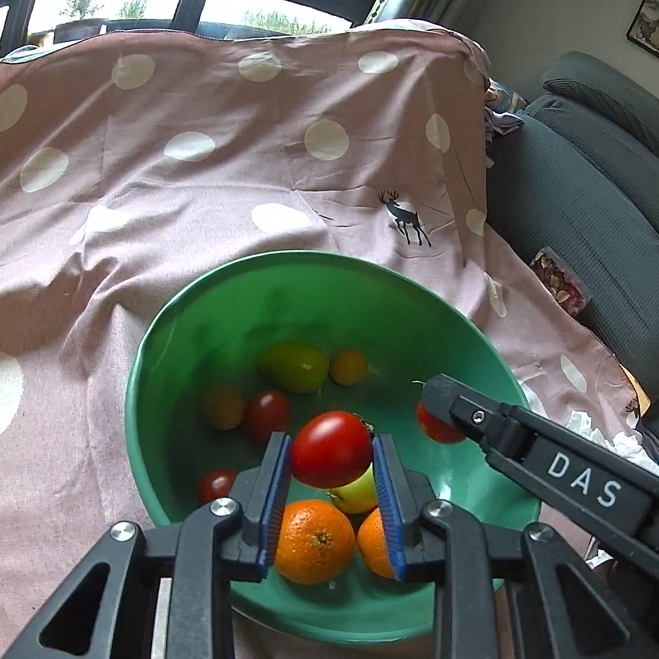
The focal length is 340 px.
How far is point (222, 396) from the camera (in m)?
0.180
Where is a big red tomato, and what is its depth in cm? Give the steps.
Position in the image: (331, 449)
Edge pixels: (331, 410), (331, 488)
Span in pixels = 488 − 410 = 78 px
Real span ≈ 2.7 cm
Distance = focal length × real span / span in pixels = 340 × 2.7 / 78 = 11.8 cm
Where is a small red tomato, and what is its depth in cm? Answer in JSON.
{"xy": [216, 484], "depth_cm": 14.4}
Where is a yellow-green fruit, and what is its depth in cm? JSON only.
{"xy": [358, 491], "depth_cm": 16.3}
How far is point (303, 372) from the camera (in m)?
0.207
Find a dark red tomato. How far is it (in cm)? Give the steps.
Position in the image: (267, 413)
Edge pixels: (243, 427), (288, 402)
Span in pixels = √((288 − 243)² + (427 − 402)²) = 51 px
Real span ≈ 2.9 cm
Distance = focal length × real span / span in pixels = 340 × 2.9 / 51 = 19.3 cm
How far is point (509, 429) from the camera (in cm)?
8.0
